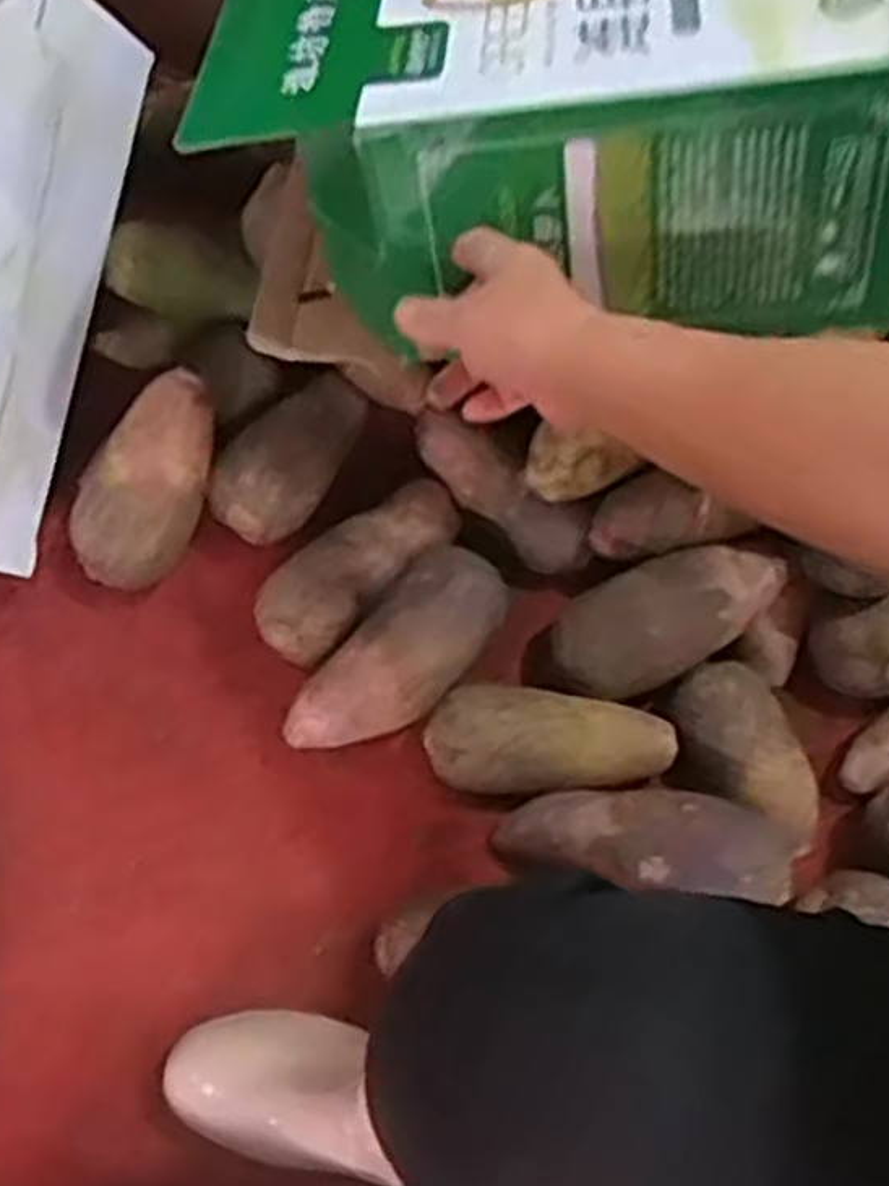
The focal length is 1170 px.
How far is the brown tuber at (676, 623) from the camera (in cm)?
77.4
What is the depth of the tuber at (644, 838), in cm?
74.1
